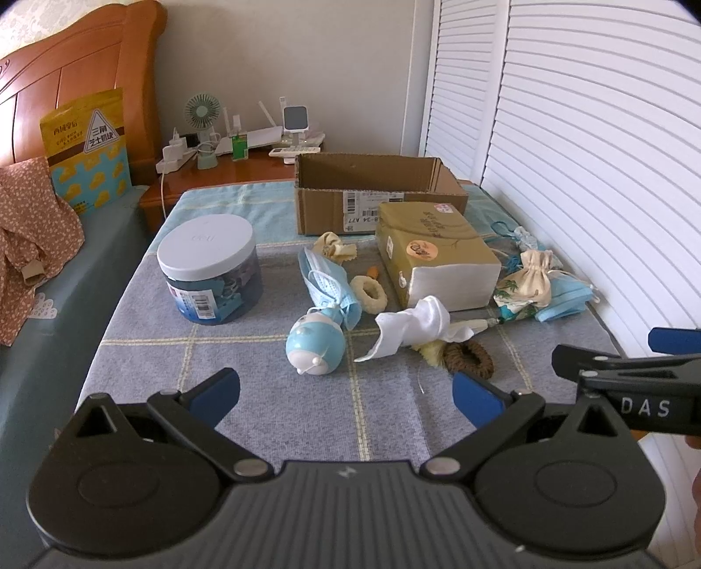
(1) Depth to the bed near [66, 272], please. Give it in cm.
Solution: Its depth is about 48.4 centimetres.
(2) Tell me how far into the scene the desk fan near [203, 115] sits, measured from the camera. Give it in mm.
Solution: It's roughly 711 millimetres from the lens.
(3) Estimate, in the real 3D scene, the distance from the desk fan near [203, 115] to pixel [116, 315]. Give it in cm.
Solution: roughly 65.7 centimetres
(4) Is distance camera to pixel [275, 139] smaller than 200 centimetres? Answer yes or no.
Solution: Yes
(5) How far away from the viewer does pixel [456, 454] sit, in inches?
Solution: 2.5 inches.
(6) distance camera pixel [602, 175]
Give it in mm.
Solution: The camera is 299 millimetres from pixel [602, 175].
